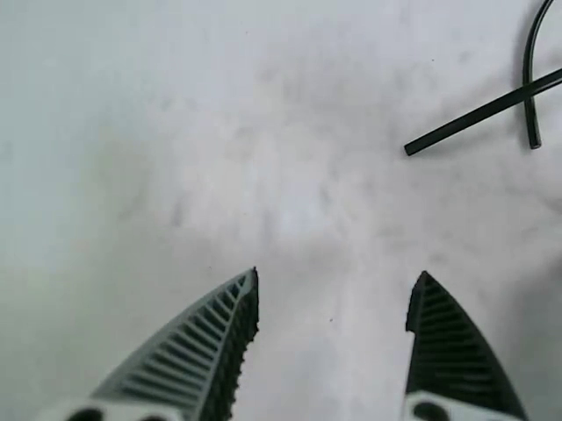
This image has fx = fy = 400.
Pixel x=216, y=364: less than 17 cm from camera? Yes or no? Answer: Yes
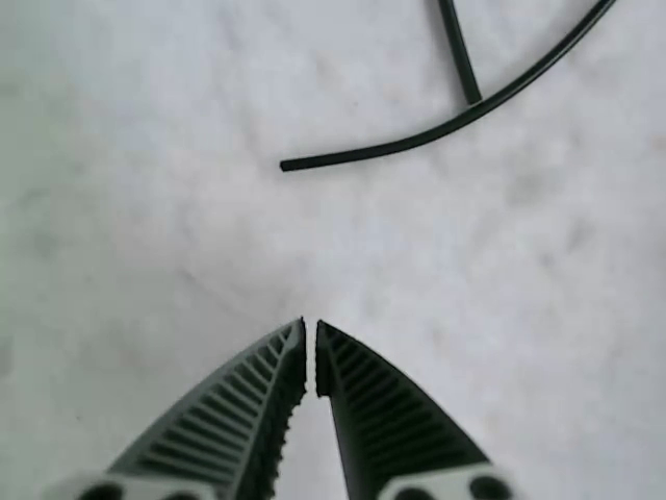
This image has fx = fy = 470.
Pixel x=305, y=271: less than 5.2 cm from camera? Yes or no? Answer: No
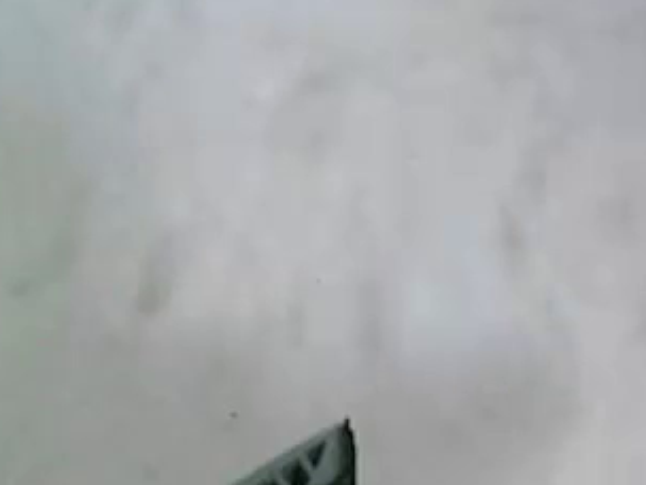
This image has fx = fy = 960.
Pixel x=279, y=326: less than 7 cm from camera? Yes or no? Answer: No
